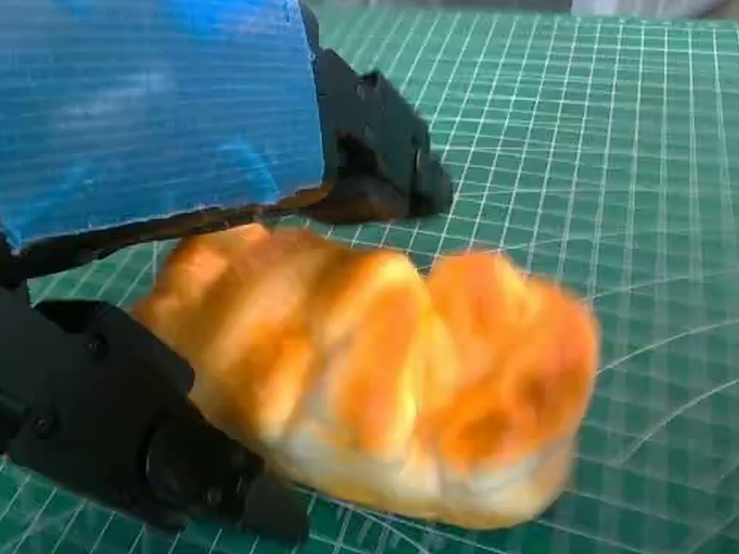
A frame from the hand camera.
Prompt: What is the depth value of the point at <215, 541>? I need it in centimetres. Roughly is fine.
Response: Its depth is about 13 cm.

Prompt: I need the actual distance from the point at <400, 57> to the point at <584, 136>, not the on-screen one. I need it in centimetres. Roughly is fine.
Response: Close to 10 cm.

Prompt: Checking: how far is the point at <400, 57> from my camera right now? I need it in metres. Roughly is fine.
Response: 0.28 m, roughly.

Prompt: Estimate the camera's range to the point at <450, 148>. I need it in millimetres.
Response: Somewhere near 229 mm.

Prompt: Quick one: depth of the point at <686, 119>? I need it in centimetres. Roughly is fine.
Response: It's 23 cm away.

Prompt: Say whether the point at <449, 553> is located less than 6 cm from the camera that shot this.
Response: nope

